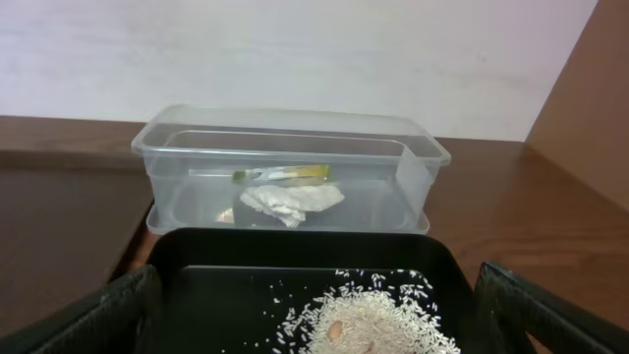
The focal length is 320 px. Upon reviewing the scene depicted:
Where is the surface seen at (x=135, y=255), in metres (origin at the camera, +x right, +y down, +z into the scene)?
(-0.176, 0.079, 0.315)

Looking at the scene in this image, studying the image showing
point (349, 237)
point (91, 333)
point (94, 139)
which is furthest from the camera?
point (94, 139)

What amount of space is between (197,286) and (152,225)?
9.9cm

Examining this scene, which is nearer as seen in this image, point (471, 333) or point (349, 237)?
point (471, 333)

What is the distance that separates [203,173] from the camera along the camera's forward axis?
1.180ft

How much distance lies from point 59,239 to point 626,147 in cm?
77.7

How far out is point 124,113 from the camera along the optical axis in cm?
57.1

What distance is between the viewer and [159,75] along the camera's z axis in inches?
21.24

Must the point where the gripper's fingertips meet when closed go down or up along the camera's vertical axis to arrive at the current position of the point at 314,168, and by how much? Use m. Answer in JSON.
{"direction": "up", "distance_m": 0.043}

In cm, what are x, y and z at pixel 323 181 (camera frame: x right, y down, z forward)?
(1.5, 0.7, 39.5)

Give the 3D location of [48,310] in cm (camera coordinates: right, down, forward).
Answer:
(-21.3, 10.9, 25.6)

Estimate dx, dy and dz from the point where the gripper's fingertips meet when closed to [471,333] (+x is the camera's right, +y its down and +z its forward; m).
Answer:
(0.129, 0.093, 0.160)

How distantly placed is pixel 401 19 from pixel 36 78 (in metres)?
0.616

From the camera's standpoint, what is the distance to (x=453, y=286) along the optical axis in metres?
0.282

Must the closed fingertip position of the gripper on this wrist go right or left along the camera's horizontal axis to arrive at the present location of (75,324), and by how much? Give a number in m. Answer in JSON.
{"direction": "left", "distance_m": 0.048}

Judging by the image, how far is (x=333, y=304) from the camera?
0.944 ft

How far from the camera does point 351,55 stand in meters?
0.549

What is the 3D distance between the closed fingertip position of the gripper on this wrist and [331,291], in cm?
22.1

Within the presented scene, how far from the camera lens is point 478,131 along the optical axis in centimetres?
65.5

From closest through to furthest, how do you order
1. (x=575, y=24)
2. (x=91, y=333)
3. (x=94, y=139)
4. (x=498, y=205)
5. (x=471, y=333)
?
1. (x=91, y=333)
2. (x=471, y=333)
3. (x=498, y=205)
4. (x=94, y=139)
5. (x=575, y=24)

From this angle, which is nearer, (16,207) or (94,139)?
(16,207)

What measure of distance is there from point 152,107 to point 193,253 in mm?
371

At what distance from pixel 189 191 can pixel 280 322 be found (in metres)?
0.200

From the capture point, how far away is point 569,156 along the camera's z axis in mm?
586

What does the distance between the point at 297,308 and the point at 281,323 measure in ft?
0.065

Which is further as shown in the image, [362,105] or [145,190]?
[362,105]

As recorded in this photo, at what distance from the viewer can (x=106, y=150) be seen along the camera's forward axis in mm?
480
